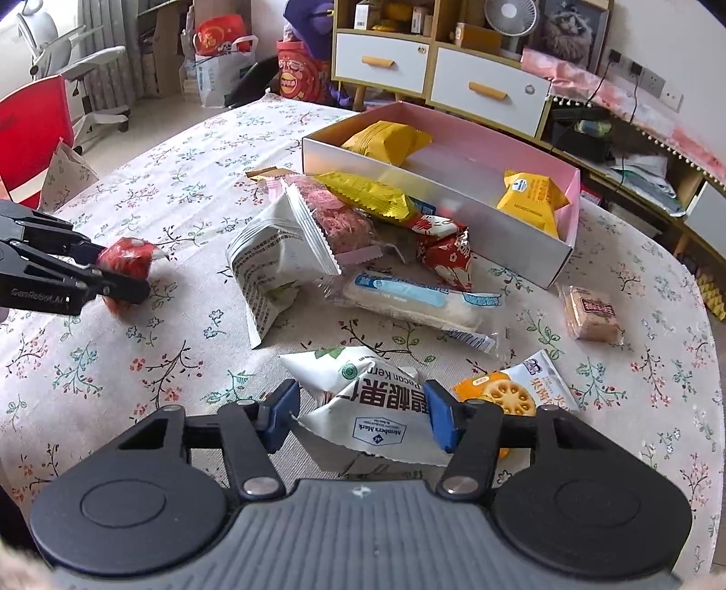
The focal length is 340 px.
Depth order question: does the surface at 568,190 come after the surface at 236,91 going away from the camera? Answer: no
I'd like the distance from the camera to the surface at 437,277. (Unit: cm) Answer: 23.5 centimeters
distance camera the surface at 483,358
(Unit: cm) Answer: 19.8 centimeters
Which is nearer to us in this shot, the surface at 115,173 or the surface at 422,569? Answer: the surface at 422,569
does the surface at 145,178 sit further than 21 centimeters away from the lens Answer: yes
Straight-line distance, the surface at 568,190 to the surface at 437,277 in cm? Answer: 24.8 centimeters
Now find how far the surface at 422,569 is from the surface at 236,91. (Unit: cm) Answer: 168.6 centimeters
